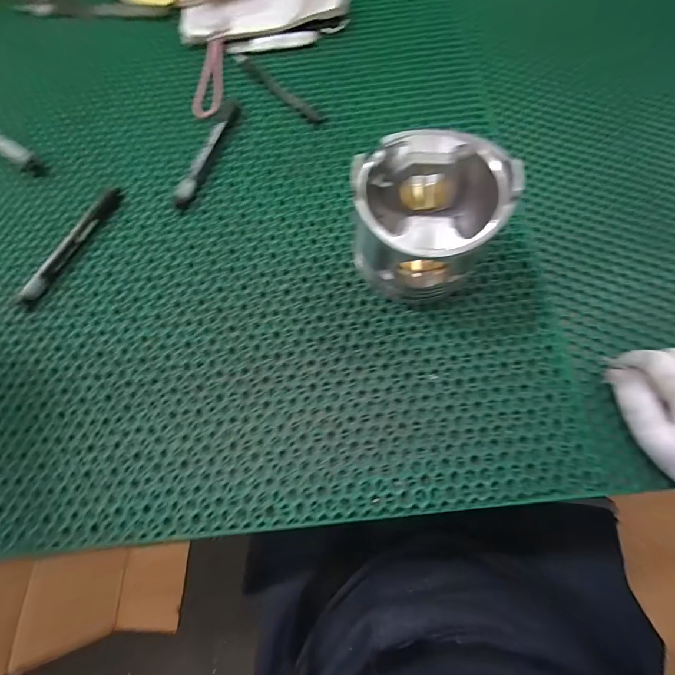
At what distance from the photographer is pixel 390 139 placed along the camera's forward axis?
0.26 meters

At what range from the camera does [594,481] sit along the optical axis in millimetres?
267

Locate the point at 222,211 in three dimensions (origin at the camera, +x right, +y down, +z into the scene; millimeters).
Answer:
(-119, -131, 354)

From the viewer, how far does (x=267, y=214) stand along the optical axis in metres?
0.35

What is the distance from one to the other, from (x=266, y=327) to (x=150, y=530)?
18.7 centimetres

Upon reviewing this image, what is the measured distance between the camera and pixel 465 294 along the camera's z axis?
12.41 inches

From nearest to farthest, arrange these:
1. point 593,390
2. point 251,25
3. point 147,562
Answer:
point 593,390, point 251,25, point 147,562

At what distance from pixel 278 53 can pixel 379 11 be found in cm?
13.7

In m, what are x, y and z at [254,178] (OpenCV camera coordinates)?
(-0.089, -0.169, 0.364)

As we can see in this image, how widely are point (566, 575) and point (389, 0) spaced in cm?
71.9

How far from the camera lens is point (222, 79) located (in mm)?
401

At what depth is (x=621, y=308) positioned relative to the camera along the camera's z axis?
0.31 metres

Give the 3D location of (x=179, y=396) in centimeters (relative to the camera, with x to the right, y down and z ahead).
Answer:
(-13.9, 5.2, 30.0)

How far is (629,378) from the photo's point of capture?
0.25 metres

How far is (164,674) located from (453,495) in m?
0.95

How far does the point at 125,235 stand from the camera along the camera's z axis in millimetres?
349

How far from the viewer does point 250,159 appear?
0.37m

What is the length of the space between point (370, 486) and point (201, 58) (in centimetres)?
51.3

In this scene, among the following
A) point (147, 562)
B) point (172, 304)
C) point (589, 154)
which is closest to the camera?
point (172, 304)

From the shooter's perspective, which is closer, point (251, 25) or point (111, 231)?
point (111, 231)

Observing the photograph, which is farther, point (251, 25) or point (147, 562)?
point (147, 562)

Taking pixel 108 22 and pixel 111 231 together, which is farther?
pixel 108 22

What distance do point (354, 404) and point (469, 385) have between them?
100 millimetres
